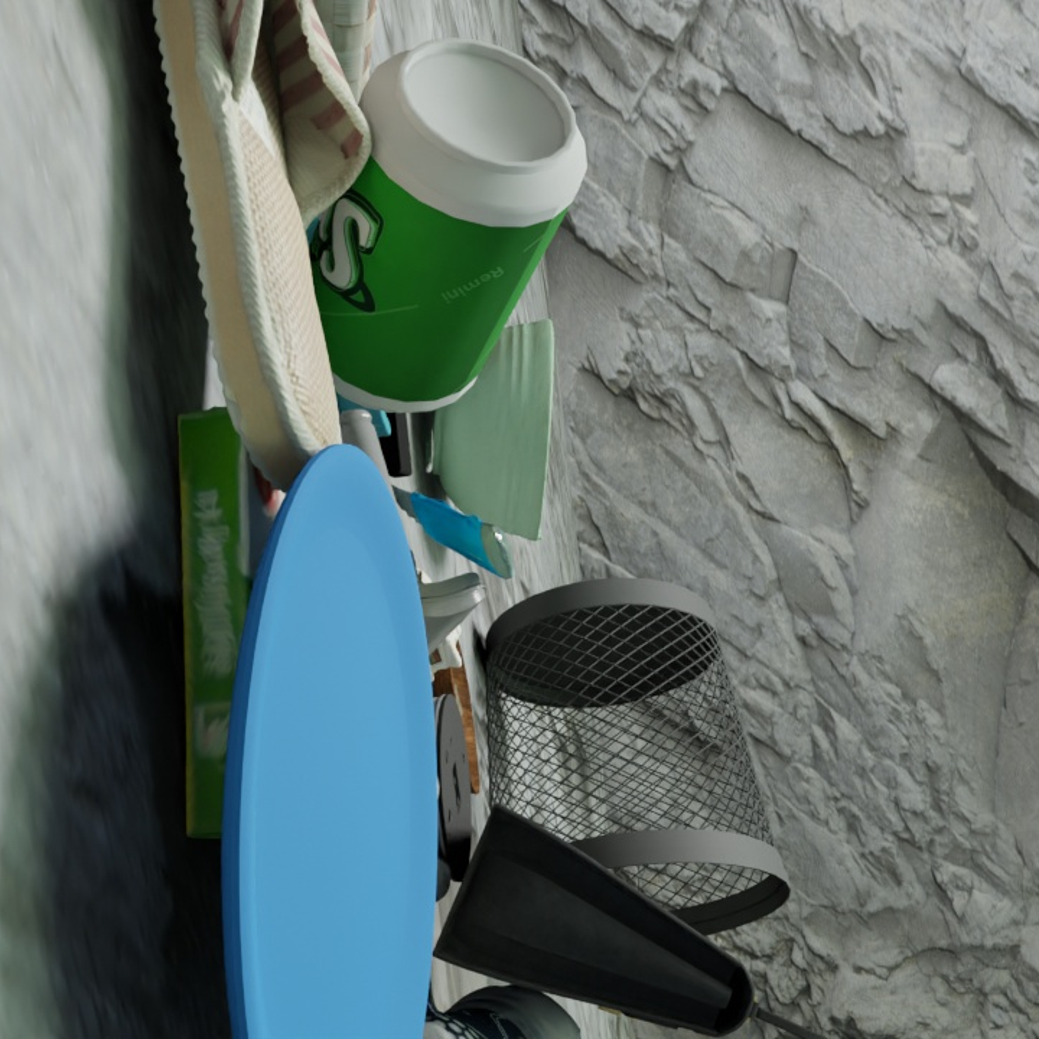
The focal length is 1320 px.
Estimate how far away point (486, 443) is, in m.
0.862
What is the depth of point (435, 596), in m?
0.580
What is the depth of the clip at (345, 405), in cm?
64.2
